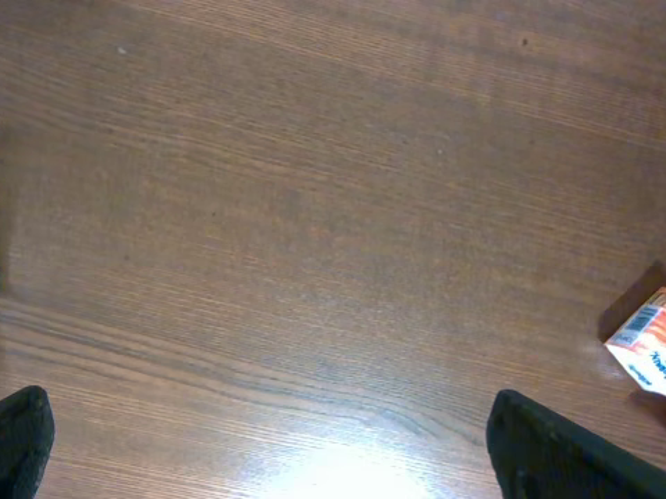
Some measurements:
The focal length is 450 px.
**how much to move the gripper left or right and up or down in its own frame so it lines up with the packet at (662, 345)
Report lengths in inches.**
right by 12.4 in / down by 5.9 in

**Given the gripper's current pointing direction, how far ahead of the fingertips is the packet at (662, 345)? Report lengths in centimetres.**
22.5 cm

